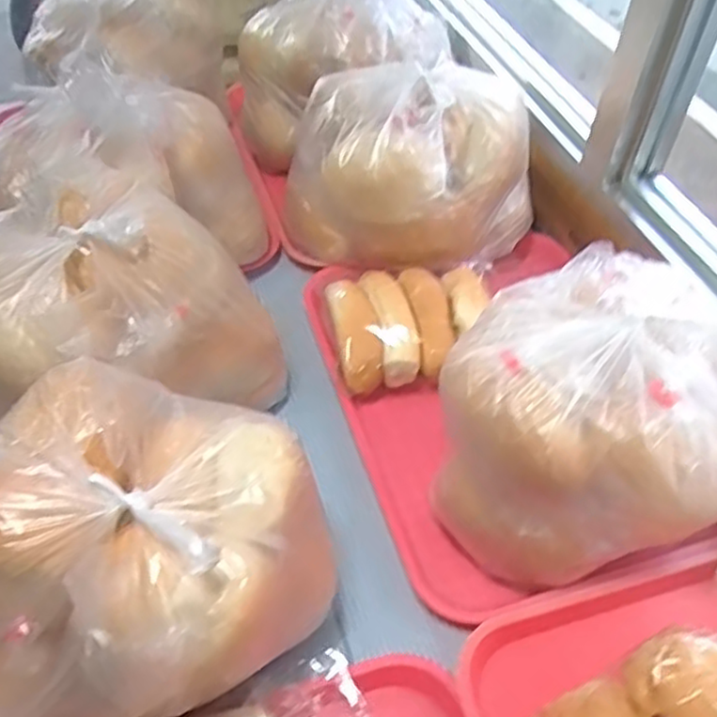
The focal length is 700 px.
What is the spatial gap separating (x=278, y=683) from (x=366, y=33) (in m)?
0.675

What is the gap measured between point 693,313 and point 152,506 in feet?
1.235

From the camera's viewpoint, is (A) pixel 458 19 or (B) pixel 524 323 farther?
(A) pixel 458 19

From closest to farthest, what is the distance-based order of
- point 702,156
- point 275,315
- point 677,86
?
point 677,86 < point 275,315 < point 702,156

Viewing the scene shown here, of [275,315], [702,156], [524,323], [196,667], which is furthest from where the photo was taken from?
[702,156]

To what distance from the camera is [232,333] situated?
57.9cm

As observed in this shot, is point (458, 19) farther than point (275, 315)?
Yes

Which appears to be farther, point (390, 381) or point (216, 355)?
point (390, 381)

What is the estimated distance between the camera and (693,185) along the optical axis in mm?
793

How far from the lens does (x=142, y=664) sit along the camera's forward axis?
0.343 metres

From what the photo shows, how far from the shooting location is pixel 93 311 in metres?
0.501

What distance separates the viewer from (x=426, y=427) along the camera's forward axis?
65.4 centimetres

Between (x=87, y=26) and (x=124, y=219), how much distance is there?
42.4 cm

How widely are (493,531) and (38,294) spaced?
369mm

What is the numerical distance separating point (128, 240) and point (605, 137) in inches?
19.29

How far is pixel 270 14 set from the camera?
33.31 inches

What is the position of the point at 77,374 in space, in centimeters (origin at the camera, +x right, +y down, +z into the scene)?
(-17.0, 1.0, 42.7)

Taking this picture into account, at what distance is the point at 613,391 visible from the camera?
0.454 meters

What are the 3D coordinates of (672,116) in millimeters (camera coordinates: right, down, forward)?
(305, -235, 677)

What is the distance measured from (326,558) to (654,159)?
523mm

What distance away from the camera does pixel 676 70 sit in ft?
2.099

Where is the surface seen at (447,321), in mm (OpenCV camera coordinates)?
(87, -35, 678)

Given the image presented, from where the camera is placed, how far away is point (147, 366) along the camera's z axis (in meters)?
0.508
